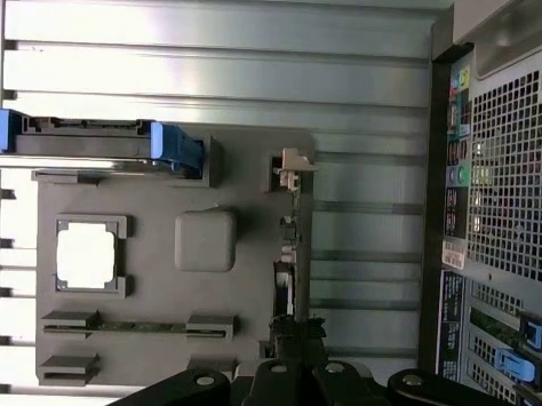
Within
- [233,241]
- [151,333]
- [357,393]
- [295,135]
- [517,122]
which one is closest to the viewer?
[357,393]

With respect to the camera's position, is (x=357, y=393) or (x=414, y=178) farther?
(x=414, y=178)

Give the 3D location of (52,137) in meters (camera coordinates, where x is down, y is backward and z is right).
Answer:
(-0.030, -0.208, -0.102)

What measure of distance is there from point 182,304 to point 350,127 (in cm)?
19.6

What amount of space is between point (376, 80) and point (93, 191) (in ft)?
0.798

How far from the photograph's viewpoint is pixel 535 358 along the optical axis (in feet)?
0.749

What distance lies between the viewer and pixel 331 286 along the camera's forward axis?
36.8cm

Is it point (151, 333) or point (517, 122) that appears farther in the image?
point (151, 333)

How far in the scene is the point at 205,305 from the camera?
1.186 feet

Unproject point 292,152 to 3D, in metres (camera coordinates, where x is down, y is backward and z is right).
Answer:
(-0.027, -0.238, 0.011)

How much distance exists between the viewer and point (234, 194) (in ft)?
1.183

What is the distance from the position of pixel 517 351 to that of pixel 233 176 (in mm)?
226

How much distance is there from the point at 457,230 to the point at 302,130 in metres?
0.140

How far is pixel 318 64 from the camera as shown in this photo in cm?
36.1

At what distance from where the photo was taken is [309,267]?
14.19 inches

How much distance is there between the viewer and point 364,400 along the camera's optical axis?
91 mm

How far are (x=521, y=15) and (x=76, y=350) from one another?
1.315 ft

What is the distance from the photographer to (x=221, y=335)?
1.110 feet

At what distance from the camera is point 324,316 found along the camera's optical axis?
1.210ft

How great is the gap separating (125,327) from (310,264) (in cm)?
15.0

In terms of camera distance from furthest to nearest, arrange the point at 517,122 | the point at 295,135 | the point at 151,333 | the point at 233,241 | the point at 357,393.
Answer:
the point at 295,135, the point at 151,333, the point at 517,122, the point at 233,241, the point at 357,393

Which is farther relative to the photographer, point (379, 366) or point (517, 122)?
point (379, 366)

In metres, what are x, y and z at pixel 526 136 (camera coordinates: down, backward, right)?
(-0.037, -0.248, 0.142)
